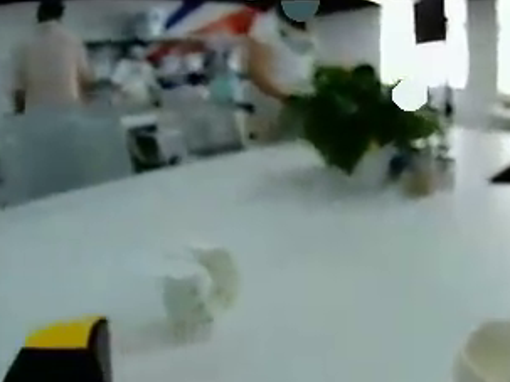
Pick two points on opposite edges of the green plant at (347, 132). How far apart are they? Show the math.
True size ≈ 23.4 cm
Edge pixels: (324, 159), (389, 86)
Apparent size = √((389 - 324)² + (159 - 86)²) = 98 px
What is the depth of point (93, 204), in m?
0.815
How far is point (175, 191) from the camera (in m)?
0.917
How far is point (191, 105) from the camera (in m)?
2.667
